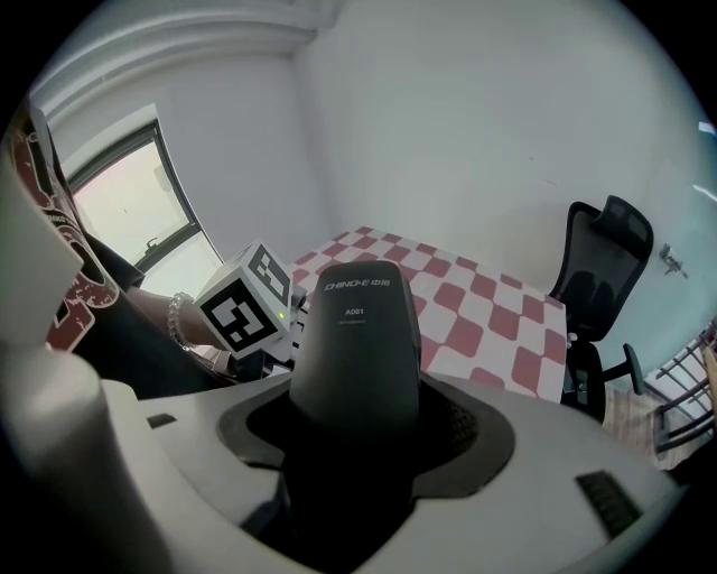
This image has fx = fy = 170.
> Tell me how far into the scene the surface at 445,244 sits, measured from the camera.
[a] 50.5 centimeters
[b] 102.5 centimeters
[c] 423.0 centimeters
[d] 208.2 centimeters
b
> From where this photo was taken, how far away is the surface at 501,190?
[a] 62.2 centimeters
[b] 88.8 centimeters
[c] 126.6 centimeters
a
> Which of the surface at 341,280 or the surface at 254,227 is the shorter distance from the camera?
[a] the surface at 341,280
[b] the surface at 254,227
a
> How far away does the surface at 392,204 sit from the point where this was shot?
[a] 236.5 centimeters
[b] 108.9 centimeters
b
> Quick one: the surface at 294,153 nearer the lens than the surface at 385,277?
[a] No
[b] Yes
a
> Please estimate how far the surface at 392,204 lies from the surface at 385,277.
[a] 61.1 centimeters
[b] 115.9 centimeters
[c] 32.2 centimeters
b
